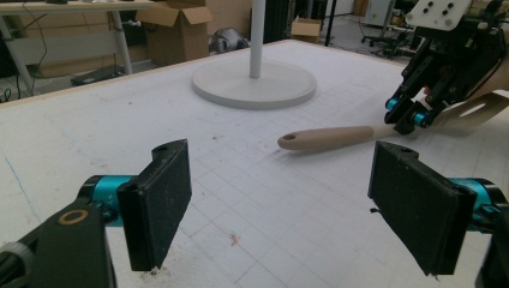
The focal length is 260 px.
Question: In this image, is the handle at x=325, y=138 narrower than 4.1 cm?
Answer: yes

Question: For this image, determine the depth of the handle at x=325, y=138. In cm, please. Digits only.
Answer: 27.5

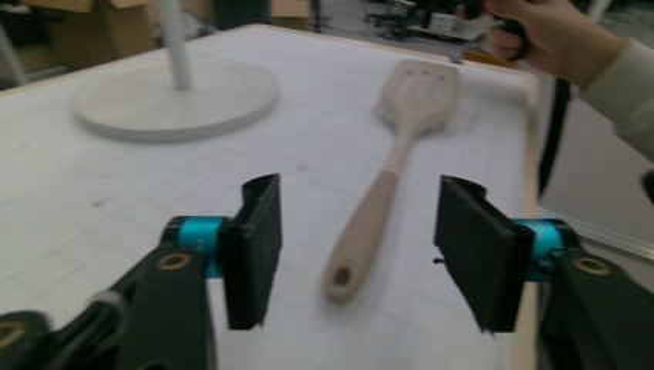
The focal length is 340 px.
Question: For this image, determine the depth of the handle at x=355, y=250. In cm, please. Digits only.
Answer: 18.5

